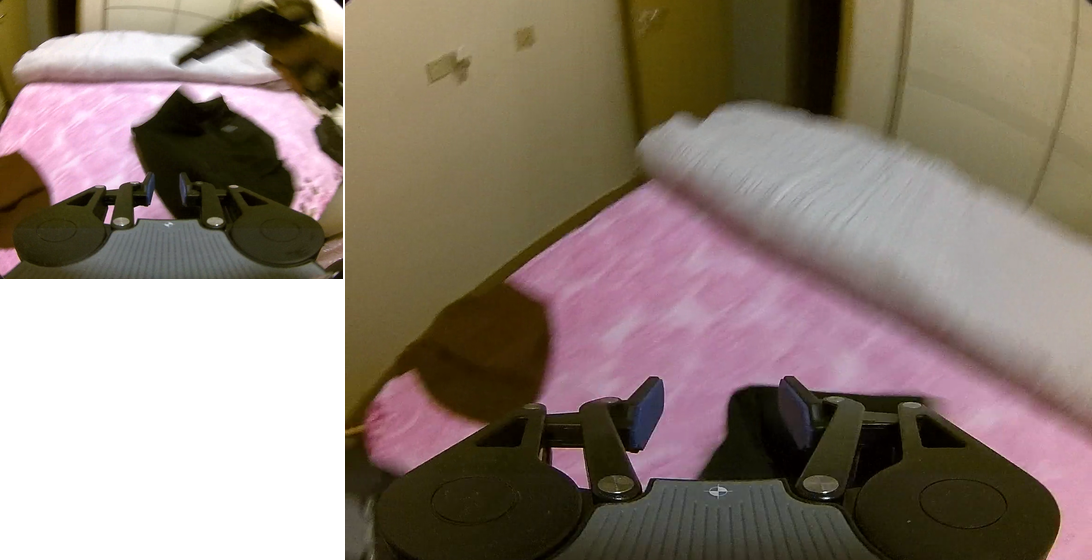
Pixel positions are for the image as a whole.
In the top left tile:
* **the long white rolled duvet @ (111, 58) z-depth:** 58 cm.
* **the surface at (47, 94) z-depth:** 51 cm.
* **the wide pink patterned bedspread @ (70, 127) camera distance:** 46 cm.
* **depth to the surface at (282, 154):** 55 cm.
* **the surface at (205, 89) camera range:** 73 cm.
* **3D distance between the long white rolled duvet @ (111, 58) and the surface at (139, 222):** 67 cm.
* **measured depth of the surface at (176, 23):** 148 cm.
